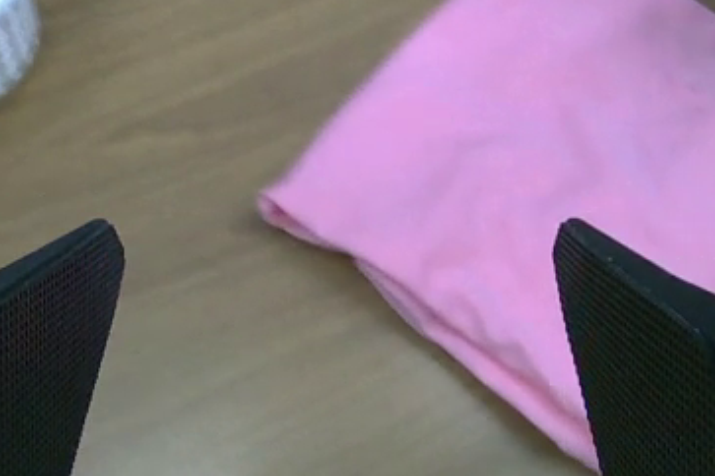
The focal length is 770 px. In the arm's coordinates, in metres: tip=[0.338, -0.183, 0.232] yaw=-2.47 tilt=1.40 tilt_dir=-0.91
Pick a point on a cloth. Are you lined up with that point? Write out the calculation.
Cloth: at (568, 89)
Where the gripper would land if lowered straight down: (312, 422)
Error right in the picture ≈ 0.138 m
Error up in the picture ≈ 0.179 m
Picture right, in the arm's axes = (cos(yaw), sin(yaw)) = (cos(-2.47), sin(-2.47)) = (-0.783, -0.622)
Picture up, in the arm's axes = (-sin(yaw), cos(yaw)) = (0.622, -0.783)
Move = error right · picture right + error up · picture up = 0.138 · (-0.783, -0.622) + 0.179 · (0.622, -0.783) = (0.003, -0.226) m
Goal = tip + move = (0.338, -0.183) + (0.003, -0.226) = (0.341, -0.409) m
Distance to move = √(0.003² + (-0.226)²) = 0.226 m
Lined up (within 0.02 m)? 0.226 ≥ 0.02, so no
